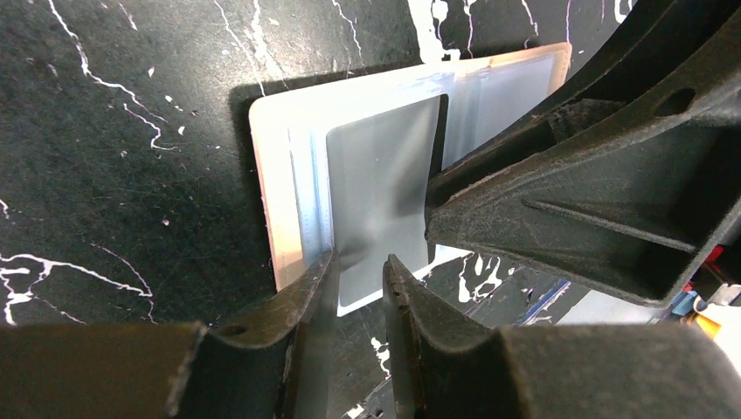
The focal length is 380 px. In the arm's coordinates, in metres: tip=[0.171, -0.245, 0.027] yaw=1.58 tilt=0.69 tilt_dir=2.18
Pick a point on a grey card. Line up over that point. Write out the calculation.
Grey card: pixel (380, 209)
Going straight down, the gripper lands at: (347, 249)
Offset right in the picture ~ 0.016 m
Offset up in the picture ~ 0.014 m
Picture right, in the arm's axes = (cos(yaw), sin(yaw)) = (cos(1.58), sin(1.58)) = (-0.009, 1.000)
Picture up, in the arm's axes = (-sin(yaw), cos(yaw)) = (-1.000, -0.009)
Move = offset right * picture right + offset up * picture up = 0.016 * (-0.009, 1.000) + 0.014 * (-1.000, -0.009) = (-0.014, 0.016) m
New position = tip + move = (0.171, -0.245) + (-0.014, 0.016) = (0.157, -0.229) m
Distance to move = sqrt((-0.014)**2 + 0.016**2) = 0.021 m
Lined up before the move (within 0.02 m)? 0.021 >= 0.02, so no
